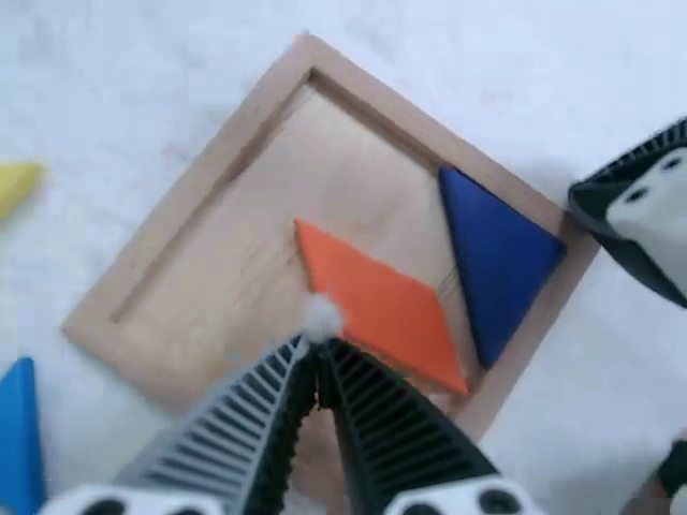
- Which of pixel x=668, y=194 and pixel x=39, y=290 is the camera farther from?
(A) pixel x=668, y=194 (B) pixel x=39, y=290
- (B) pixel x=39, y=290
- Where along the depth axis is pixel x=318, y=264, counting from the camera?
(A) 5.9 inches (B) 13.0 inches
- (A) 5.9 inches
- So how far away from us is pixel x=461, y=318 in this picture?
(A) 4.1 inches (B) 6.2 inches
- (B) 6.2 inches
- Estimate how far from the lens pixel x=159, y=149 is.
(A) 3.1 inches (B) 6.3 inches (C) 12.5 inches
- (B) 6.3 inches
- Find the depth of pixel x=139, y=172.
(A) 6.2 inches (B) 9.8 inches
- (A) 6.2 inches
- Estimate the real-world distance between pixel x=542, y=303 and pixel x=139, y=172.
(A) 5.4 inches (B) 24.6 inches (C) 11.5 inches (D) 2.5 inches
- (A) 5.4 inches
